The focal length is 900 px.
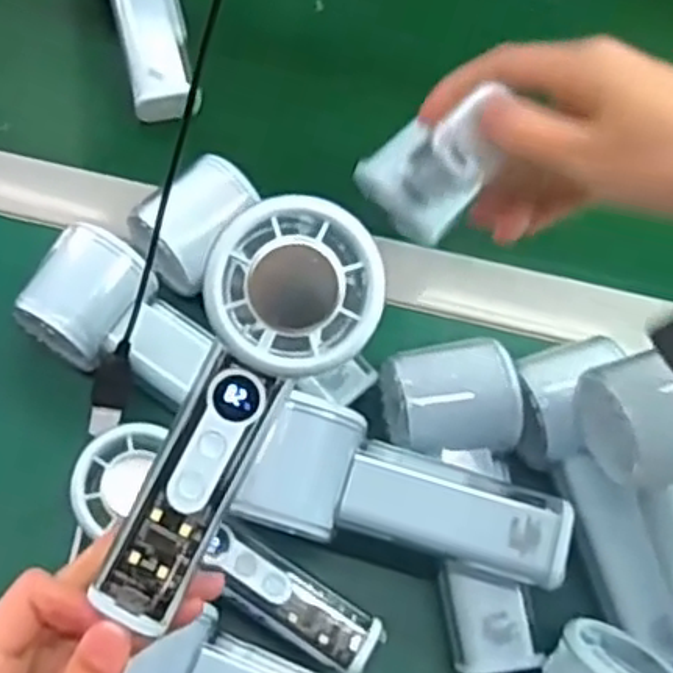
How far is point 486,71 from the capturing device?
36.5cm

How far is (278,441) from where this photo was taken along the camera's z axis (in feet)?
1.318

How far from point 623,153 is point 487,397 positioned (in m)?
0.154

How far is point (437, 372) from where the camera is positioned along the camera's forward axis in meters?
0.453

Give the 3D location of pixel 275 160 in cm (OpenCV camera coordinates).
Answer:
(-4.6, -13.0, 64.6)

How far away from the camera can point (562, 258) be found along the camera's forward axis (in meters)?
0.480

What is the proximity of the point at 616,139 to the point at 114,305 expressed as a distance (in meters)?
0.250

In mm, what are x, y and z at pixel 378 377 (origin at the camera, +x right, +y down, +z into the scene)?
(20, 20, 481)

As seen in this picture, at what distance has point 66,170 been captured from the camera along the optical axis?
54.5cm

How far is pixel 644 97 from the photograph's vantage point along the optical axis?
1.051 ft

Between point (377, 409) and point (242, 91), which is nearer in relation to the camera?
point (377, 409)

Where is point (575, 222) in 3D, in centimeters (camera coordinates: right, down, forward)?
(12.1, -6.0, 47.4)

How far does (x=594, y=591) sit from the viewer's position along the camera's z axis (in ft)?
1.514

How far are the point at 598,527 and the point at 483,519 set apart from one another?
7.4cm

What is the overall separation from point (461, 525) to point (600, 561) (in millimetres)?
87

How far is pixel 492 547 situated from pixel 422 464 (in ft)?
0.151

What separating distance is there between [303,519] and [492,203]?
0.540 feet

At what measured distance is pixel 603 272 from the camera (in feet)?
1.543

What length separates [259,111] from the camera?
2.070 ft
